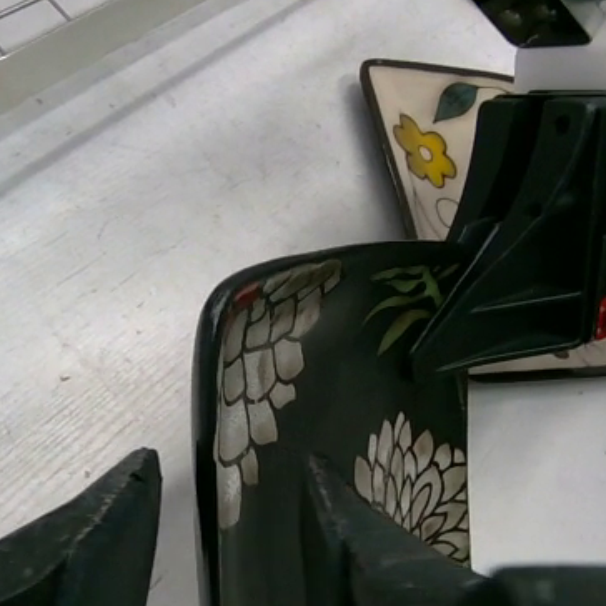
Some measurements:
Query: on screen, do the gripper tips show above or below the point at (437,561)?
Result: The gripper tips appear above the point at (437,561) in the photo.
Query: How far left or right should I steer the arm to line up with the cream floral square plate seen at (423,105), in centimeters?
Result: I'd say 11.1 centimeters to the right.
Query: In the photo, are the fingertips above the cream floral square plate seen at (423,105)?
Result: No.
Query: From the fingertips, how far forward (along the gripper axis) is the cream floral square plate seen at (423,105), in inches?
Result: Approx. 12.5 inches.
